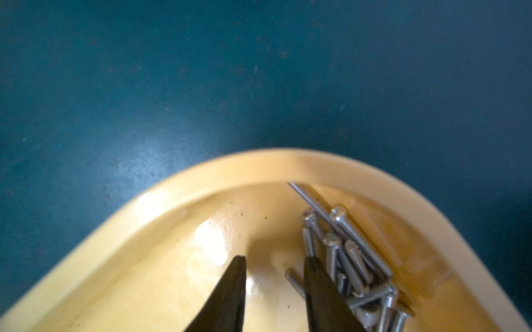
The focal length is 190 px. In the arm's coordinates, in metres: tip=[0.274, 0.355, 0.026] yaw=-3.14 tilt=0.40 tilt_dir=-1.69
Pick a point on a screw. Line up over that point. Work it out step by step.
Screw: at (339, 217)
Where the gripper would land: (270, 255)
Error right in the image ≈ 0.033 m
Error up in the image ≈ 0.025 m
Image right, in the arm's axes = (cos(yaw), sin(yaw)) = (cos(-3.14), sin(-3.14)) = (-1.000, -0.002)
Image up, in the arm's axes = (-sin(yaw), cos(yaw)) = (0.002, -1.000)
Move = error right × image right + error up × image up = 0.033 × (-1.000, -0.002) + 0.025 × (0.002, -1.000) = (-0.033, -0.025) m
Target = tip + move = (0.274, 0.355) + (-0.033, -0.025) = (0.241, 0.330) m
Distance to move = √((-0.033)² + (-0.025)²) = 0.041 m
Already lined up (within 0.02 m)? 0.041 ≥ 0.02, so no
